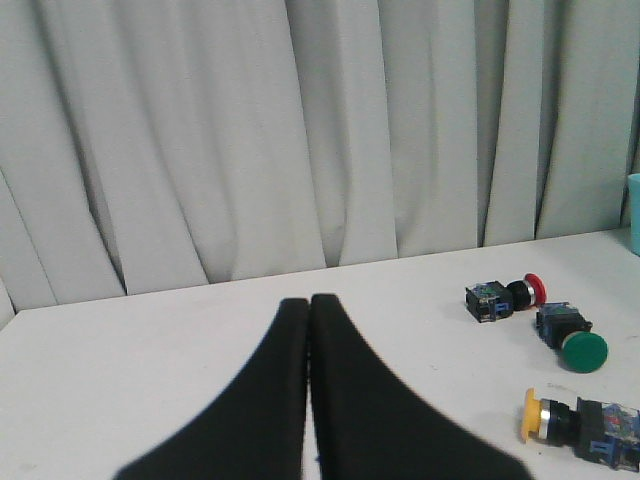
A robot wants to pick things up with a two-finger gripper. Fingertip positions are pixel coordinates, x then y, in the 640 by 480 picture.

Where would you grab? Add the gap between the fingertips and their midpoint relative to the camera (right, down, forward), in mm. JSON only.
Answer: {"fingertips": [[533, 352], [636, 370]], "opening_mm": 80, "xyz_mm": [232, 126, 436]}

